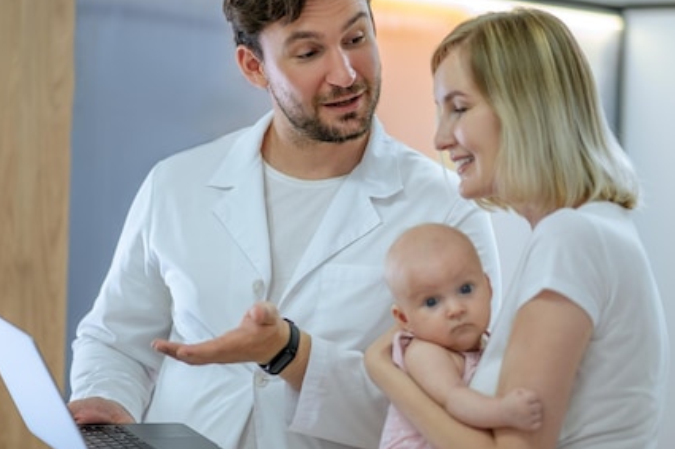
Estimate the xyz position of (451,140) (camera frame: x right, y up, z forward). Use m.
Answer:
(0.15, 0.11, 1.69)

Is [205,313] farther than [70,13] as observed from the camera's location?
No

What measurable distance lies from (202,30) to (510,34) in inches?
93.6

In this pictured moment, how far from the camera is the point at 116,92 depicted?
377 cm

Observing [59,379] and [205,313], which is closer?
[205,313]

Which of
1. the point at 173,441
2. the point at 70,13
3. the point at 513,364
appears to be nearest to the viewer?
the point at 513,364

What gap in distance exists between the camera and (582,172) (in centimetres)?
158

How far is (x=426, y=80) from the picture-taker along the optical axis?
449 cm

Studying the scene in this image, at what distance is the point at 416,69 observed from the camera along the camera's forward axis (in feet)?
14.7

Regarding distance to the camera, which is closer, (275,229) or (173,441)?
(173,441)

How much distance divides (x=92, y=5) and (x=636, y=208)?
2429 mm

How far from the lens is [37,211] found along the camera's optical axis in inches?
131

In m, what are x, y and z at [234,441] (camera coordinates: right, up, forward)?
(-0.17, -0.36, 2.12)

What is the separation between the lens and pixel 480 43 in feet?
5.45

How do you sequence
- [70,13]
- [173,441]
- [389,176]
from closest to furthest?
[173,441]
[389,176]
[70,13]

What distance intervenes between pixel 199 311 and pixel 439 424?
0.75 m

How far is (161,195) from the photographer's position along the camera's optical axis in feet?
7.72

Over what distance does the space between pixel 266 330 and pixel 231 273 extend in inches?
16.5

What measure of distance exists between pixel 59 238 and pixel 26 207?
0.12 metres

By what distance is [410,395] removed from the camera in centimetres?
165

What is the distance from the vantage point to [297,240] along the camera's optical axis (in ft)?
7.38

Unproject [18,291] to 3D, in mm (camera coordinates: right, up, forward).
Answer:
(-819, -171, 3284)

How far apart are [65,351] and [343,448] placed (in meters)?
1.76
